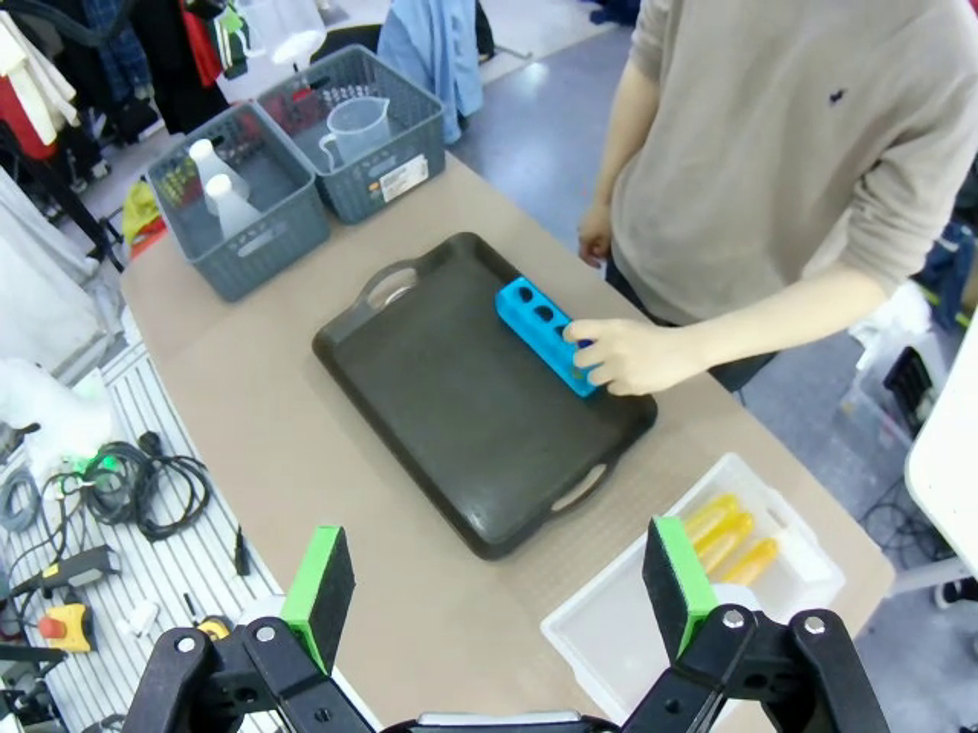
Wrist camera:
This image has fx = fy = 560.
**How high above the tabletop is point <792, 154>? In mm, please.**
278

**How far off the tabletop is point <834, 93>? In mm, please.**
371

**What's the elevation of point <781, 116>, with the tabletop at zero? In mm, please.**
312

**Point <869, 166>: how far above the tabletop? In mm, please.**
315

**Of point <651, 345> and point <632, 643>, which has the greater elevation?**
point <651, 345>

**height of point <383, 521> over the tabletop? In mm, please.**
0

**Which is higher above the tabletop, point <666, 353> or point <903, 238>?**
point <903, 238>

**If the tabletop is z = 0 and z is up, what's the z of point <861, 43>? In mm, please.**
433

